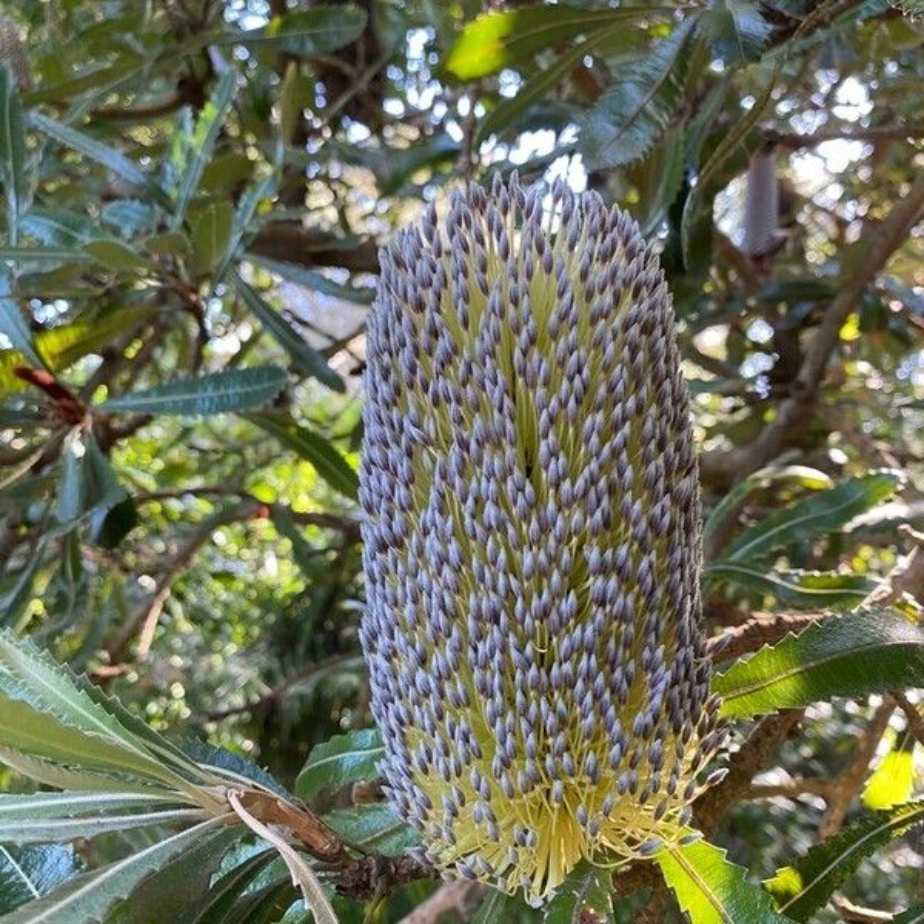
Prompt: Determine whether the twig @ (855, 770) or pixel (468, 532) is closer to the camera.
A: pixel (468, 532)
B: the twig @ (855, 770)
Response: A

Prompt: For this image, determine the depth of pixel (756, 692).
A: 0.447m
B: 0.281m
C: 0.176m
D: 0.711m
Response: A

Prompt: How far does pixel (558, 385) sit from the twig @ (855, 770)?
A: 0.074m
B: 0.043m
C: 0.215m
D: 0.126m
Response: C

